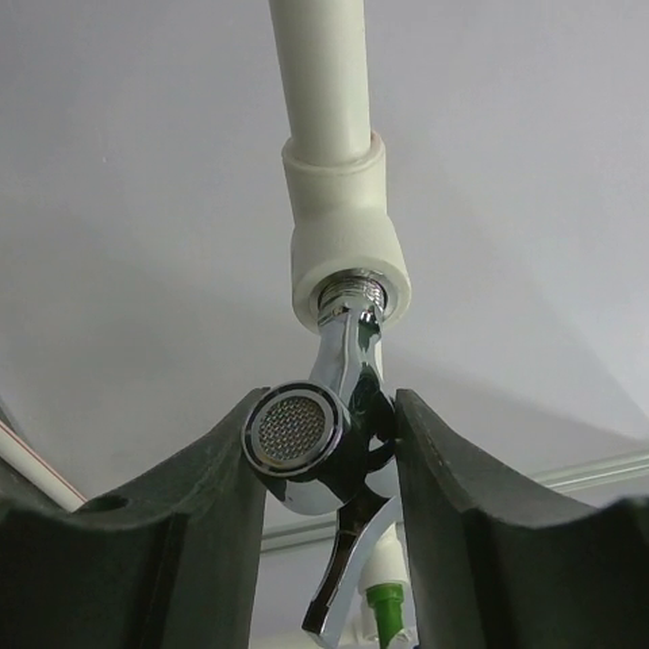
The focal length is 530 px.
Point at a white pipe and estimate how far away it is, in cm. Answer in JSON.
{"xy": [318, 33], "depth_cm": 13.8}
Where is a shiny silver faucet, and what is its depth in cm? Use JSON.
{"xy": [318, 438], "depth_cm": 10.7}
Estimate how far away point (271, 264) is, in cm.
58.7
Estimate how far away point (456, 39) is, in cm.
49.6
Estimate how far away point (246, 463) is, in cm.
10.5
